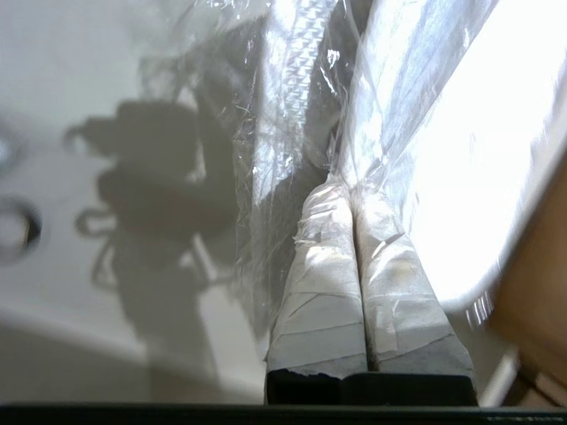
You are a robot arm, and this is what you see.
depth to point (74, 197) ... 44 centimeters.
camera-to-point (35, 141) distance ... 43 centimeters.
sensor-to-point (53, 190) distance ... 44 centimeters.
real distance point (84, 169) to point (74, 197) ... 3 centimeters.
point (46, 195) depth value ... 44 centimeters.
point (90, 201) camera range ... 45 centimeters.
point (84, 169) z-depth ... 44 centimeters.
